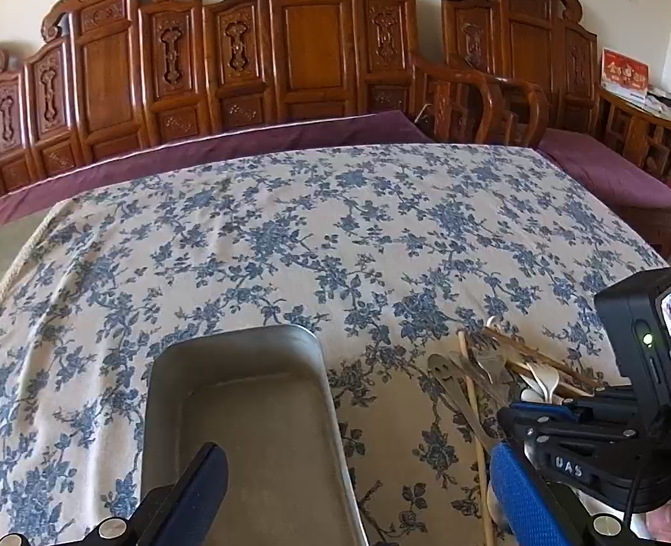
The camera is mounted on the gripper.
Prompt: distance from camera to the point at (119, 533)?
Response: about 6 centimetres

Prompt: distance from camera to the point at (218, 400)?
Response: about 29 centimetres

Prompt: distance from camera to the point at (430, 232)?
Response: about 48 centimetres

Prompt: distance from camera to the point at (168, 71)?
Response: about 113 centimetres

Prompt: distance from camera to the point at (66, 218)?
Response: about 58 centimetres

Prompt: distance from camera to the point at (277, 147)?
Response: about 106 centimetres

